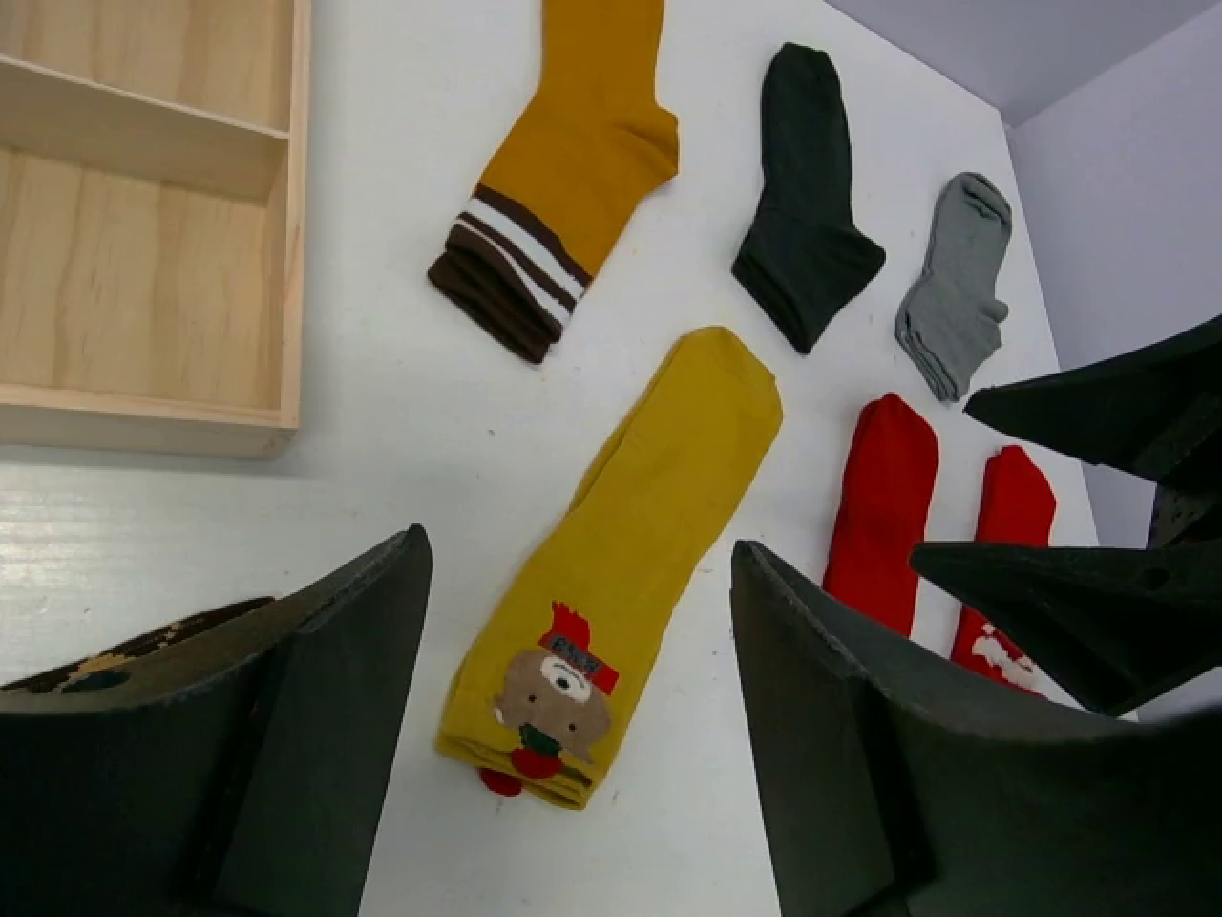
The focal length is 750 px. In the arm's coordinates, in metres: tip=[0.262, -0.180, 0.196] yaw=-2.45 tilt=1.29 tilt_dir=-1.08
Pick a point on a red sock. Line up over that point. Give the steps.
Red sock: pixel (892, 457)
Going straight down, the gripper lands at: (324, 633)
Error right in the image: about 0.349 m
Error up in the image: about 0.142 m
Image right, in the arm's axes = (cos(yaw), sin(yaw)) = (cos(-2.45), sin(-2.45)) = (-0.770, -0.638)
Image up, in the arm's axes = (-sin(yaw), cos(yaw)) = (0.638, -0.770)
Move = error right * image right + error up * image up = 0.349 * (-0.770, -0.638) + 0.142 * (0.638, -0.770) = (-0.178, -0.332) m
Target = tip + move = (0.262, -0.180) + (-0.178, -0.332) = (0.084, -0.512) m
Length of the move = sqrt((-0.178)^2 + (-0.332)^2) = 0.377 m
Lined up to begin with (within 0.02 m)? 0.377 >= 0.02, so no
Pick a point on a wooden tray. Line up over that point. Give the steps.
Wooden tray: pixel (155, 115)
Going straight down, the gripper lands at: (324, 633)
Error right in the image: about -0.095 m
Error up in the image: about 0.167 m
Image right, in the arm's axes = (cos(yaw), sin(yaw)) = (cos(-2.45), sin(-2.45)) = (-0.770, -0.638)
Image up, in the arm's axes = (-sin(yaw), cos(yaw)) = (0.638, -0.770)
Move = error right * image right + error up * image up = -0.095 * (-0.770, -0.638) + 0.167 * (0.638, -0.770) = (0.180, -0.068) m
Target = tip + move = (0.262, -0.180) + (0.180, -0.068) = (0.442, -0.248) m
Length of the move = sqrt(0.180^2 + (-0.068)^2) = 0.192 m
Lined up to begin with (within 0.02 m)? 0.192 >= 0.02, so no
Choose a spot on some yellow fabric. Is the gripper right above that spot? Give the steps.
Yellow fabric: pixel (673, 472)
Going straight down, the gripper lands at: (324, 633)
Error right in the image: about 0.164 m
Error up in the image: about 0.096 m
Image right, in the arm's axes = (cos(yaw), sin(yaw)) = (cos(-2.45), sin(-2.45)) = (-0.770, -0.638)
Image up, in the arm's axes = (-sin(yaw), cos(yaw)) = (0.638, -0.770)
Move = error right * image right + error up * image up = 0.164 * (-0.770, -0.638) + 0.096 * (0.638, -0.770) = (-0.065, -0.179) m
Target = tip + move = (0.262, -0.180) + (-0.065, -0.179) = (0.197, -0.359) m
Length of the move = sqrt((-0.065)^2 + (-0.179)^2) = 0.190 m
Lined up (within 0.02 m)? 0.190 >= 0.02, so no
